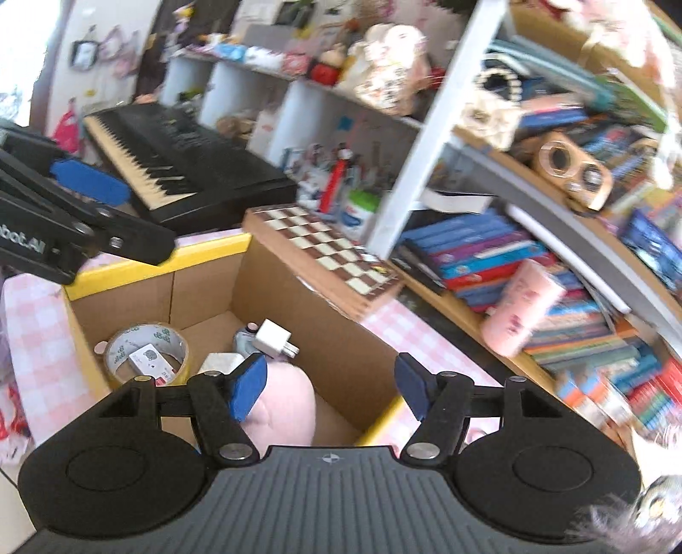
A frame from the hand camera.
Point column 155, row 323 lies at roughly 28.1cm from the camera.
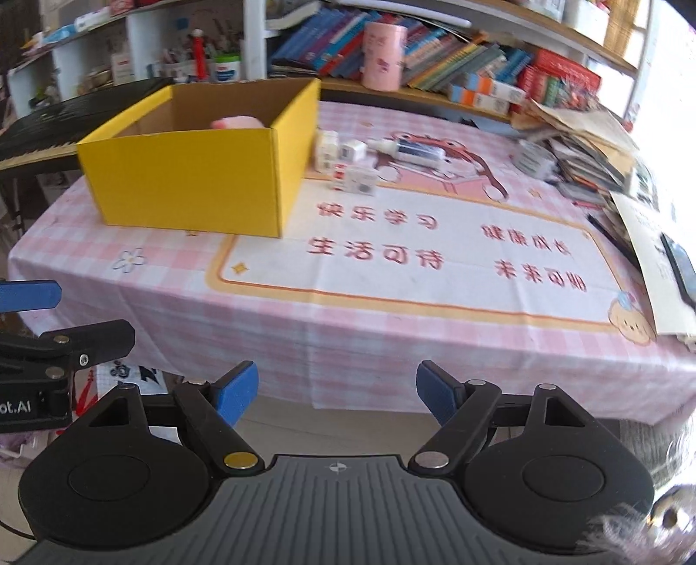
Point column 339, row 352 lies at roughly 28.0cm from the camera.
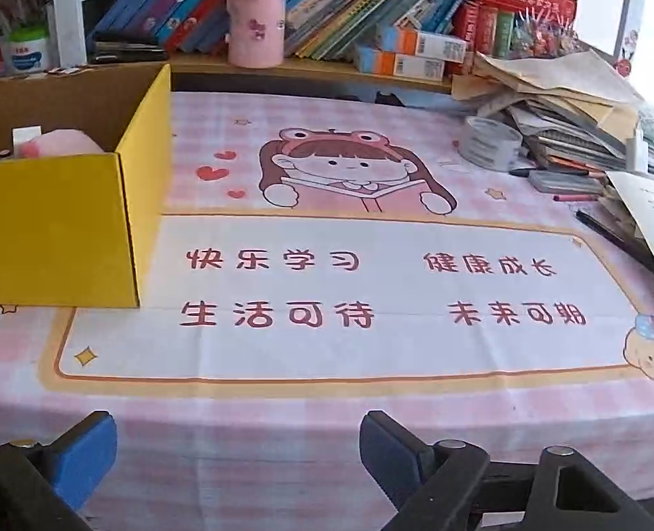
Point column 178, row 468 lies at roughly 28.0cm from the camera.
